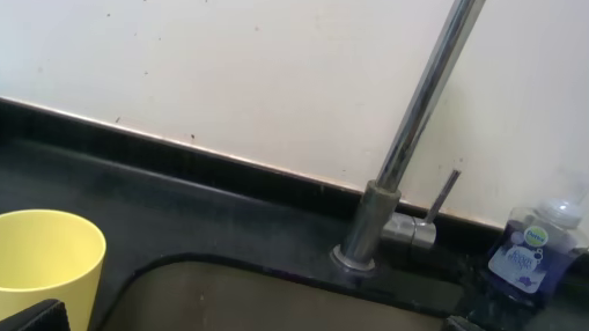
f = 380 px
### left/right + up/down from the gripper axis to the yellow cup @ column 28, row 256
left by 16.0 centimeters and down by 8.8 centimeters

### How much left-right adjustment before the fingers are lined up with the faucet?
right by 12.7 centimeters

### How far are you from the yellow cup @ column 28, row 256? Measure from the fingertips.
22.8 centimeters

